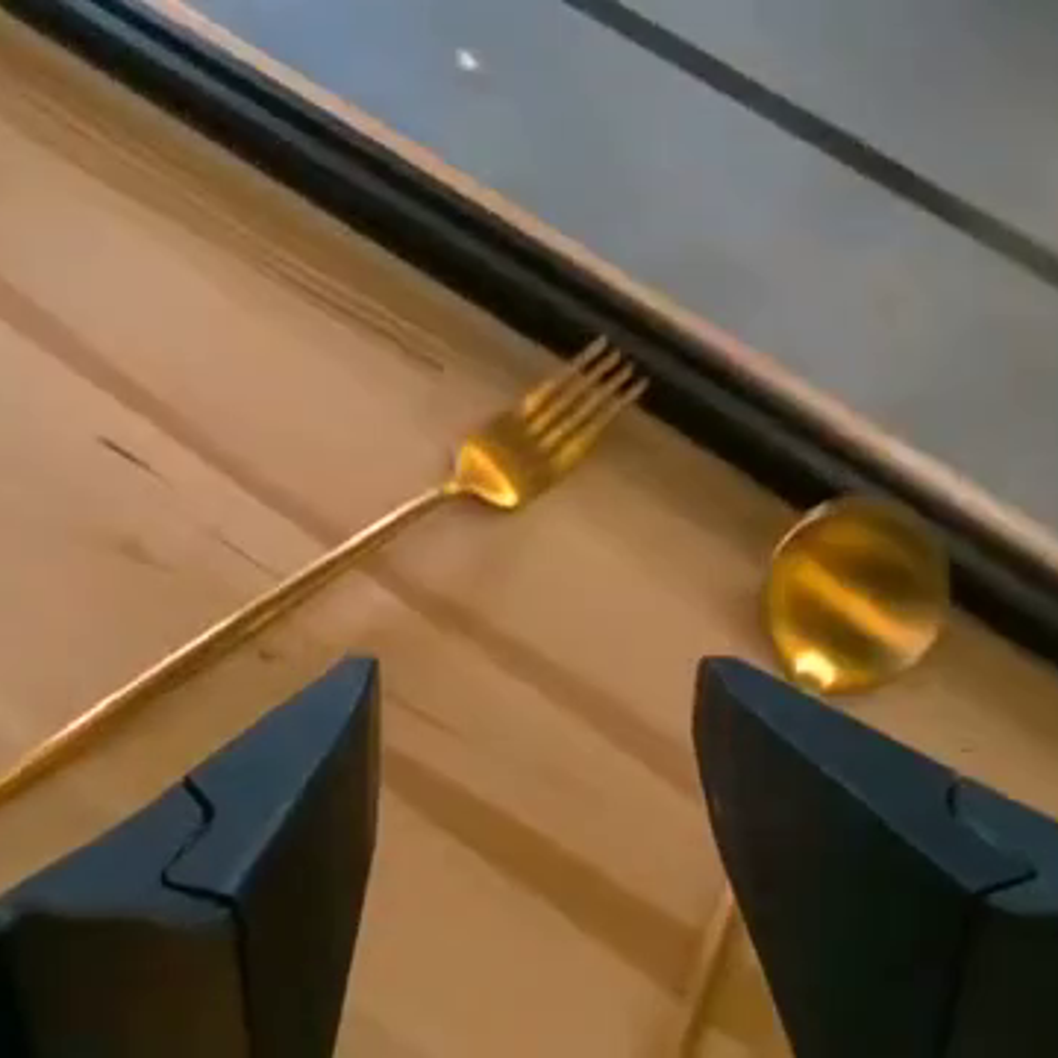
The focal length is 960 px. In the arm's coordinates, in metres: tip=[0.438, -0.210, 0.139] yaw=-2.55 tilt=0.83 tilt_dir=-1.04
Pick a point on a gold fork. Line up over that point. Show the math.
Gold fork: pixel (283, 598)
Spot straight below the gripper: (463, 870)
Error right in the picture ≈ -0.050 m
Error up in the picture ≈ 0.069 m
Picture right, in the arm's axes = (cos(yaw), sin(yaw)) = (cos(-2.55), sin(-2.55)) = (-0.830, -0.558)
Picture up, in the arm's axes = (-sin(yaw), cos(yaw)) = (0.558, -0.830)
Move = error right × picture right + error up × picture up = -0.050 × (-0.830, -0.558) + 0.069 × (0.558, -0.830) = (0.080, -0.029) m
Target = tip + move = (0.438, -0.210) + (0.080, -0.029) = (0.518, -0.239) m
Length of the move = √(0.080² + (-0.029)²) = 0.085 m
Lined up before moving (within 0.02 m)? 0.085 ≥ 0.02, so no
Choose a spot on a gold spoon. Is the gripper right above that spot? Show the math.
Gold spoon: pixel (856, 589)
Spot straight below the gripper: (463, 870)
Error right in the picture ≈ 0.109 m
Error up in the picture ≈ 0.074 m
Picture right, in the arm's axes = (cos(yaw), sin(yaw)) = (cos(-2.55), sin(-2.55)) = (-0.830, -0.558)
Picture up, in the arm's axes = (-sin(yaw), cos(yaw)) = (0.558, -0.830)
Move = error right × picture right + error up × picture up = 0.109 × (-0.830, -0.558) + 0.074 × (0.558, -0.830) = (-0.049, -0.122) m
Target = tip + move = (0.438, -0.210) + (-0.049, -0.122) = (0.389, -0.332) m
Length of the move = √((-0.049)² + (-0.122)²) = 0.131 m
Lined up (within 0.02 m)? 0.131 ≥ 0.02, so no
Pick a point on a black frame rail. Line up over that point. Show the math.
Black frame rail: pixel (474, 265)
Spot straight below the gripper: (463, 870)
Error right in the picture ≈ 0.002 m
Error up in the picture ≈ 0.181 m
Picture right, in the arm's axes = (cos(yaw), sin(yaw)) = (cos(-2.55), sin(-2.55)) = (-0.830, -0.558)
Picture up, in the arm's axes = (-sin(yaw), cos(yaw)) = (0.558, -0.830)
Move = error right × picture right + error up × picture up = 0.002 × (-0.830, -0.558) + 0.181 × (0.558, -0.830) = (0.099, -0.151) m
Target = tip + move = (0.438, -0.210) + (0.099, -0.151) = (0.537, -0.361) m
Length of the move = √(0.099² + (-0.151)²) = 0.181 m
Lined up before moving (within 0.02 m)? 0.181 ≥ 0.02, so no
